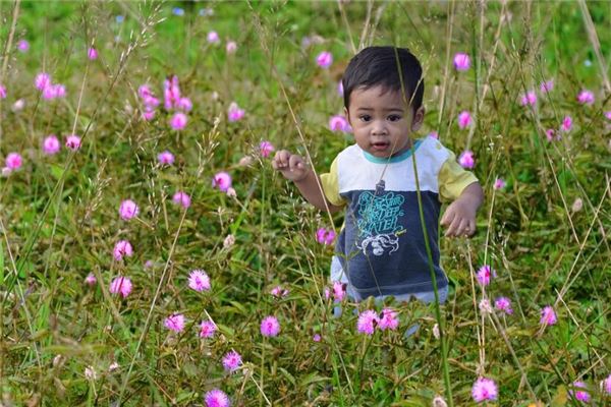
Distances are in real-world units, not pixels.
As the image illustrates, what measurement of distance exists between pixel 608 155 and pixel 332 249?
115cm

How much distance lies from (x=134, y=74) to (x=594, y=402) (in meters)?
2.69

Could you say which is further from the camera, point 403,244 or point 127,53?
point 403,244

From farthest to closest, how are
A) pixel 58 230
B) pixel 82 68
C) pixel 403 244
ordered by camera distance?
pixel 82 68
pixel 58 230
pixel 403 244

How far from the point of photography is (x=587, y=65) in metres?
7.40

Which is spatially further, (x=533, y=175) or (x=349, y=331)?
(x=533, y=175)

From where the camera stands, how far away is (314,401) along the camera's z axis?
3.24m

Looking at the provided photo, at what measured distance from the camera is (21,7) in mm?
9251

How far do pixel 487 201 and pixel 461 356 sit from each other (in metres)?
1.06

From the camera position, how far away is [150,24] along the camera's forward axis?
11.0 feet

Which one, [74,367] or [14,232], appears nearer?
[74,367]

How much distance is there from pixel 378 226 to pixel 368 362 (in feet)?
1.15

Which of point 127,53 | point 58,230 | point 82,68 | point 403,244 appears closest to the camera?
point 127,53

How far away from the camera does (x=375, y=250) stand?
12.6ft

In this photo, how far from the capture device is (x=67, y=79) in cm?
635

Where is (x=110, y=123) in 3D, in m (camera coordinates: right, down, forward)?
(-0.63, -0.26, 5.74)

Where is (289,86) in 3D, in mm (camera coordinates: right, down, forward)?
(-59, -436, 6591)

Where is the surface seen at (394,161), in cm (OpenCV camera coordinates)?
(19, -9, 382)

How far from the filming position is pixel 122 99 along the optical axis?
5.88 m

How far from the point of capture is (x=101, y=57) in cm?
487

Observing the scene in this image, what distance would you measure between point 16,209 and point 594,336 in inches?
73.3

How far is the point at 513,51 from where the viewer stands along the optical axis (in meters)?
3.94

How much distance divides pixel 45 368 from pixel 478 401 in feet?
2.74
